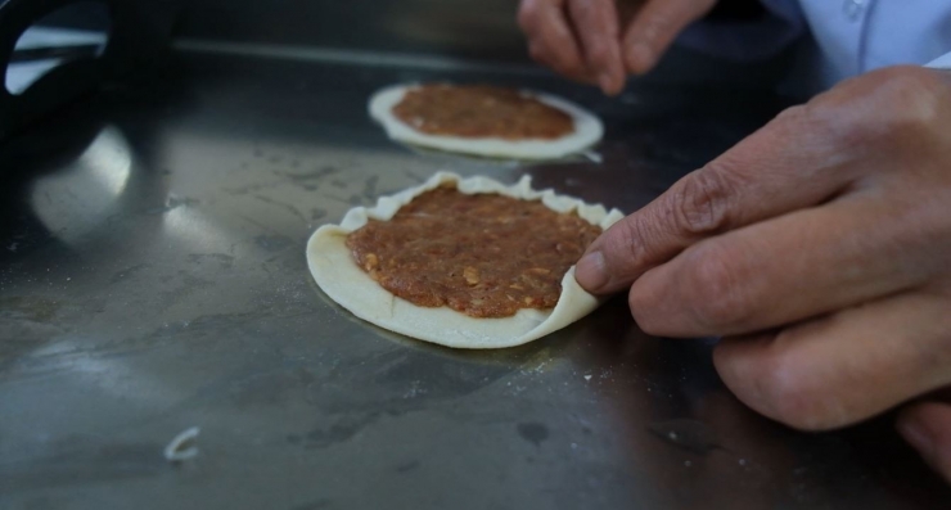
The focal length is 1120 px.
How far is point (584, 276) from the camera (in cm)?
33.3
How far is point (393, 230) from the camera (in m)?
0.379
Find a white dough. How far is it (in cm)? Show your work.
Location: (446, 319)
Edge pixels: (310, 267), (598, 301)
Size in the image = √((598 − 310)² + (301 − 267)²) = 290 px
Real size ≈ 8.8 cm
Depth = focal length × real size / size in the image = 1120 × 8.8 / 290 = 34.0 cm
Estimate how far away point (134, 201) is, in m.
0.402
